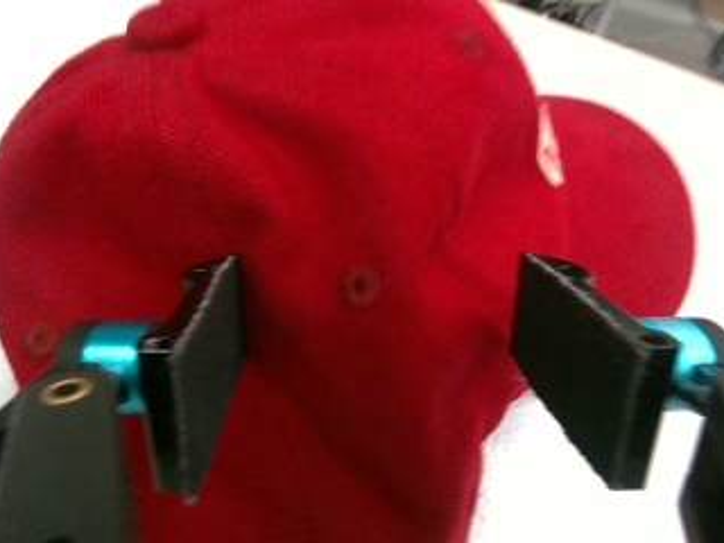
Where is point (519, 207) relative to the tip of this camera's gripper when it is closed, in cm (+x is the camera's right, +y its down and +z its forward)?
(4.4, -2.5, 3.2)

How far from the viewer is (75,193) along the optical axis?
0.10 m

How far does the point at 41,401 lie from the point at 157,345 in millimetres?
16

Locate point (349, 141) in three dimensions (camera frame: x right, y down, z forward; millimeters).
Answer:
(-3, -25, 94)

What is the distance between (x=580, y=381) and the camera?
0.09 metres

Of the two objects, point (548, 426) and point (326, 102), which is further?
point (548, 426)

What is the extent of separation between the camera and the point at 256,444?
0.355ft

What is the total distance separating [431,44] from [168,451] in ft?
0.34

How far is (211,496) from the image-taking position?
0.11 meters

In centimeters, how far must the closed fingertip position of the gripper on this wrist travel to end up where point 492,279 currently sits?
3.4

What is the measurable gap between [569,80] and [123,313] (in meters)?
0.30

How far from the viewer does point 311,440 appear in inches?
4.23

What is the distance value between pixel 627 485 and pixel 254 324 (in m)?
0.07

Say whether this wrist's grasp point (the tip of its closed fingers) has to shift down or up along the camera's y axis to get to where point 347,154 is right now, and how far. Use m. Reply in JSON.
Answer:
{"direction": "up", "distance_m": 0.029}

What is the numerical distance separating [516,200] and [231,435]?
10.0 cm

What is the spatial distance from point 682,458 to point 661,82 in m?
0.26

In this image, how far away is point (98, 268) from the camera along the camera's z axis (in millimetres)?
107

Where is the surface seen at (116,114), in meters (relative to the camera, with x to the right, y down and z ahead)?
(-0.047, -0.030, 0.090)

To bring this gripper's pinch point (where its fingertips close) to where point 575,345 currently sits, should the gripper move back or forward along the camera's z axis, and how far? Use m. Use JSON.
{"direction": "back", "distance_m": 0.026}

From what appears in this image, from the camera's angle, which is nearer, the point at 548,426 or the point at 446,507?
the point at 446,507

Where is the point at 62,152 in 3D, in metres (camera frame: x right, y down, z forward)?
(-0.060, -0.024, 0.095)

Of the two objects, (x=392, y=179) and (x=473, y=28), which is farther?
(x=473, y=28)

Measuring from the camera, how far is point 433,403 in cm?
9.5

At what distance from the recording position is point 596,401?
0.08m

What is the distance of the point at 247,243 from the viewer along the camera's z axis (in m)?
0.10

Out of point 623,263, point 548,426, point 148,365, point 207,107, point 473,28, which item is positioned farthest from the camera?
point 623,263

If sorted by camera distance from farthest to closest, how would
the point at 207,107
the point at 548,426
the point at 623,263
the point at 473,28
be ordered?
the point at 623,263 → the point at 548,426 → the point at 473,28 → the point at 207,107
